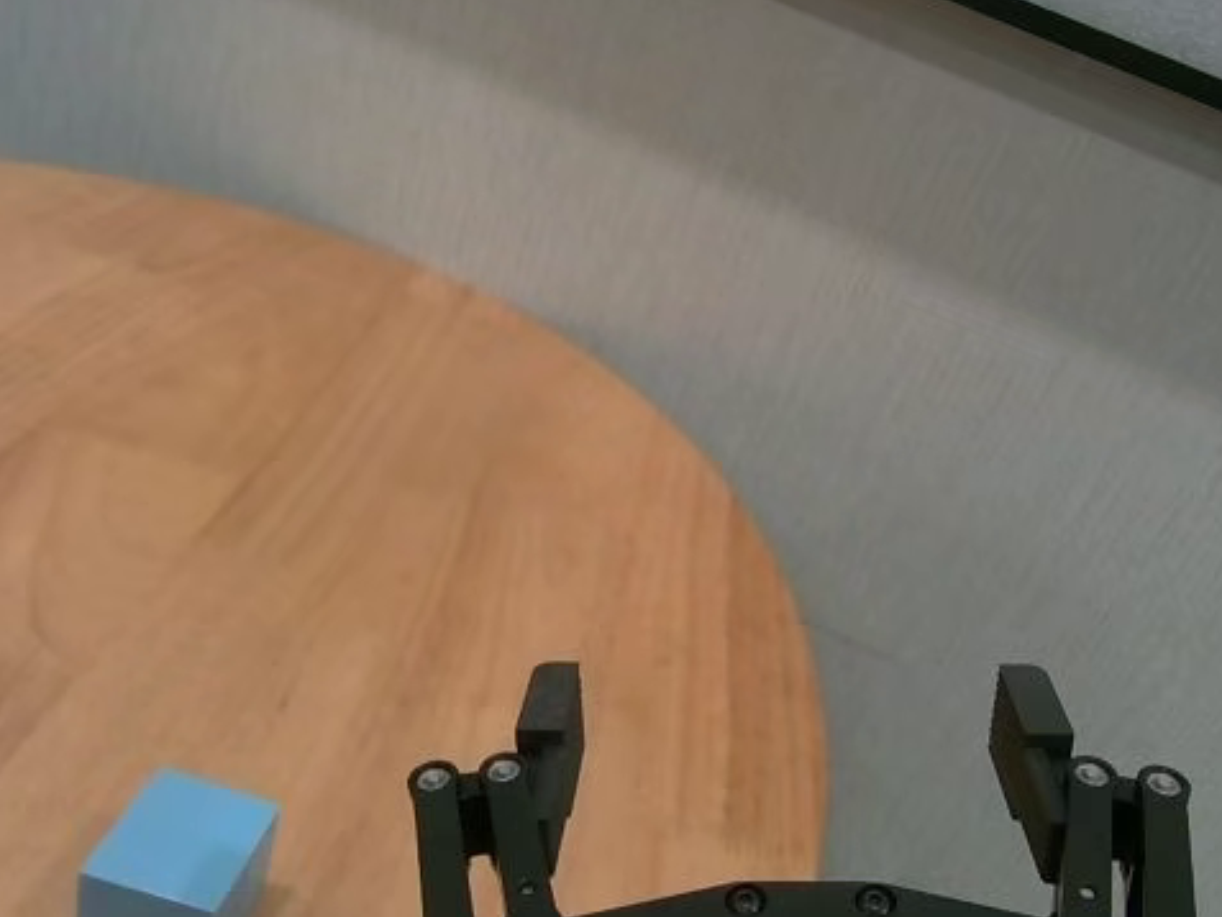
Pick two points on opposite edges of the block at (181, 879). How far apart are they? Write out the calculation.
Physical size ≈ 3.8 cm
Opposite edges: (93, 851), (254, 903)
Size in the image = √((254 - 93)² + (903 - 851)²) = 169 px
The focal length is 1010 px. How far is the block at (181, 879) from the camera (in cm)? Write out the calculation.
Depth = focal length × physical size / size in the image = 1010 × 3.8 / 169 = 22.7 cm
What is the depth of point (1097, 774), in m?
0.14
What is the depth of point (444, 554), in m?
0.39
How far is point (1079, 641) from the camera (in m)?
0.58
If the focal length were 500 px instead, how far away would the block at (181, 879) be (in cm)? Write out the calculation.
Depth = focal length × physical size / size in the image = 500 × 3.8 / 169 = 11.2 cm
